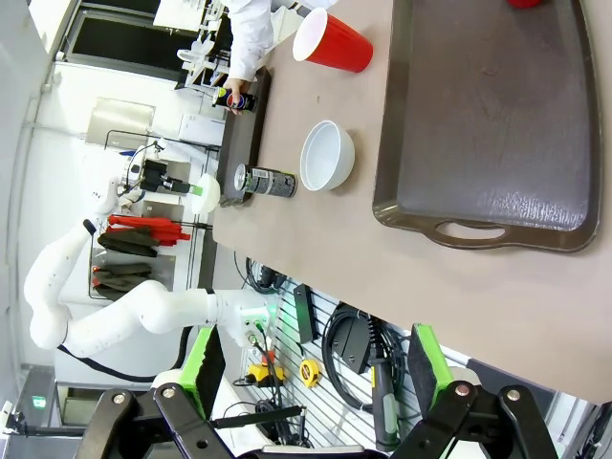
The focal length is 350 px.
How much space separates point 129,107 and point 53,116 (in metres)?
0.87

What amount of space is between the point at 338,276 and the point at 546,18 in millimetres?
463

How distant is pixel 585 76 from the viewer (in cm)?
22.5

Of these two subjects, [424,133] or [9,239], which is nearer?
[424,133]

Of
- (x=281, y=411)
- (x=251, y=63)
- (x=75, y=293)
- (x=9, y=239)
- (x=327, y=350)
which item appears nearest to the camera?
(x=281, y=411)

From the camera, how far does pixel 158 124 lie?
11.244ft

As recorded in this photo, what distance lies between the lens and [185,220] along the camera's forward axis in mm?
3873

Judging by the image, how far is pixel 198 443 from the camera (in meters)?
0.08

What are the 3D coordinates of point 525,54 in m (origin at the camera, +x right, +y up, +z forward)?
(0.233, 0.194, 0.281)

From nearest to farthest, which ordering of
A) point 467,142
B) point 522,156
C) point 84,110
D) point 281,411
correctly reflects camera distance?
1. point 522,156
2. point 467,142
3. point 281,411
4. point 84,110

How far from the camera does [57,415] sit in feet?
8.84

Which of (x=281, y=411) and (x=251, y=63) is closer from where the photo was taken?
(x=281, y=411)

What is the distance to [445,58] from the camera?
0.38 m

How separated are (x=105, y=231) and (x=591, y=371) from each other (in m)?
3.97

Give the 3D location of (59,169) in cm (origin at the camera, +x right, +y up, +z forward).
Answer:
(-257.6, 69.9, 292.6)

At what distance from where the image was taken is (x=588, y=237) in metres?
0.22

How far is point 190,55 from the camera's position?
2362mm

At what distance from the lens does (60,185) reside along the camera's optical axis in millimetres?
2958

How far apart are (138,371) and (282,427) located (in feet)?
11.48

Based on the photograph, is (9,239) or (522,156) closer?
(522,156)

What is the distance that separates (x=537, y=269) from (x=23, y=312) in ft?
14.17

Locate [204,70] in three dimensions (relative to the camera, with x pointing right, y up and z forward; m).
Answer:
(-0.936, 1.520, 2.823)

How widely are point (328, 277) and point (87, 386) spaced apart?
13.598 ft
